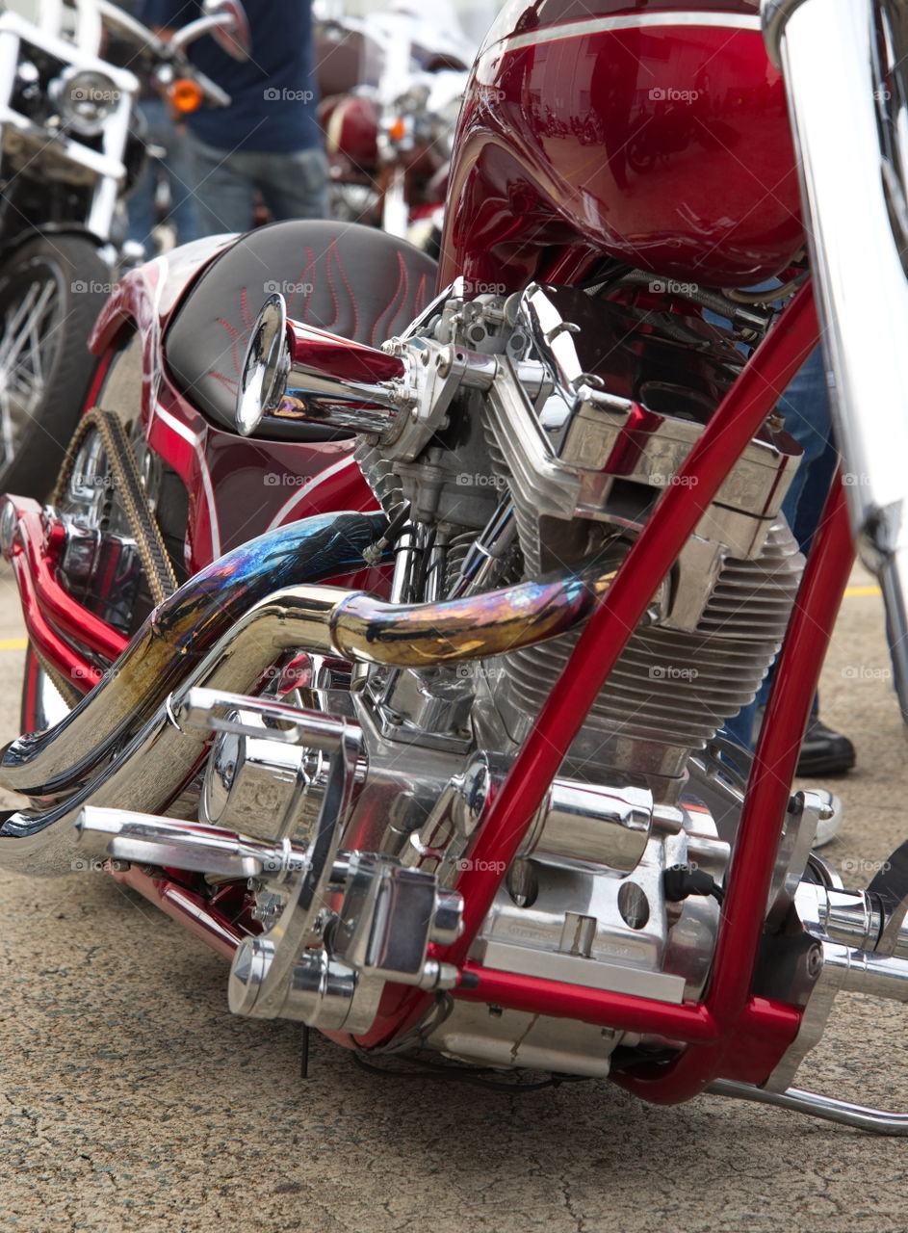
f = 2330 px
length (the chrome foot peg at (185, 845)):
0.5 ft
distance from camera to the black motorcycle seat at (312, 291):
6.7 ft
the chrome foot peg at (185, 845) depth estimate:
4.9 ft
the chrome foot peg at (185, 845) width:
0.1 ft
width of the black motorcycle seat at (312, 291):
0.8 ft
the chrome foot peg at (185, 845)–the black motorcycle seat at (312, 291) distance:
2.3 ft
